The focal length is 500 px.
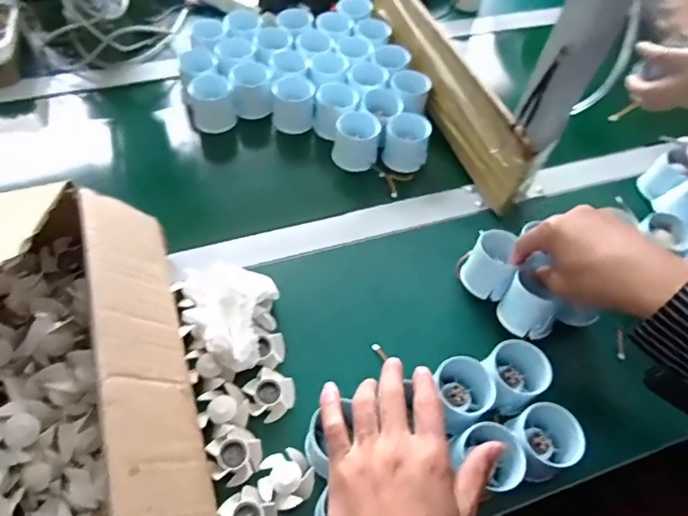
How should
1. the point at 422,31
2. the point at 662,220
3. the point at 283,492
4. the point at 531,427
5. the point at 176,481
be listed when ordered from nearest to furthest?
1. the point at 176,481
2. the point at 283,492
3. the point at 531,427
4. the point at 662,220
5. the point at 422,31

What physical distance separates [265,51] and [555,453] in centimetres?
59.4

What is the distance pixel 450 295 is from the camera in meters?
0.601

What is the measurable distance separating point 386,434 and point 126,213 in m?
0.299

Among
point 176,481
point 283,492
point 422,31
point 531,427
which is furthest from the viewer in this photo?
point 422,31

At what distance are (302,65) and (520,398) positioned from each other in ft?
1.658

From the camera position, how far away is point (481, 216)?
1.984ft

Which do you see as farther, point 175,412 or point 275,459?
point 275,459

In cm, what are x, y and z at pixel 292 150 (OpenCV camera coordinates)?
(-7.0, -14.8, 69.3)

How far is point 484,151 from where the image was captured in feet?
1.959

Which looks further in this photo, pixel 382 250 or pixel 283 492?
pixel 382 250

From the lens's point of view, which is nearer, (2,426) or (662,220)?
(2,426)

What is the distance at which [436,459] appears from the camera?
0.350 m

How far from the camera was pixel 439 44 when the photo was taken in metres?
0.639

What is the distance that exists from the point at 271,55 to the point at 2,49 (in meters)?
0.350

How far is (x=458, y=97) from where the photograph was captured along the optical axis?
0.622m

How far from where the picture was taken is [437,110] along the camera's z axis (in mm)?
681

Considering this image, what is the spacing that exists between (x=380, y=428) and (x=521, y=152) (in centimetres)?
33.6

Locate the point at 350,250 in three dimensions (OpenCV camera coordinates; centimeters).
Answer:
(0.8, -1.0, 61.2)

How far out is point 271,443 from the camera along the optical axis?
44.3 centimetres

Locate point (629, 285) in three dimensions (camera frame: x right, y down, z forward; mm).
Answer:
(215, 21, 382)

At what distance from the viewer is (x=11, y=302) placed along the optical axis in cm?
41.2

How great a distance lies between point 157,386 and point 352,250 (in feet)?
0.989
